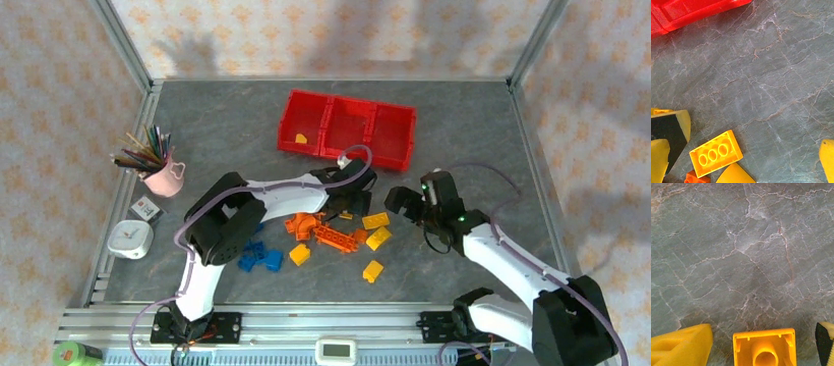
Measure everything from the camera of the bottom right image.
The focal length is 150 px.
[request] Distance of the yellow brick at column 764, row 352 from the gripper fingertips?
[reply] 1.4 cm
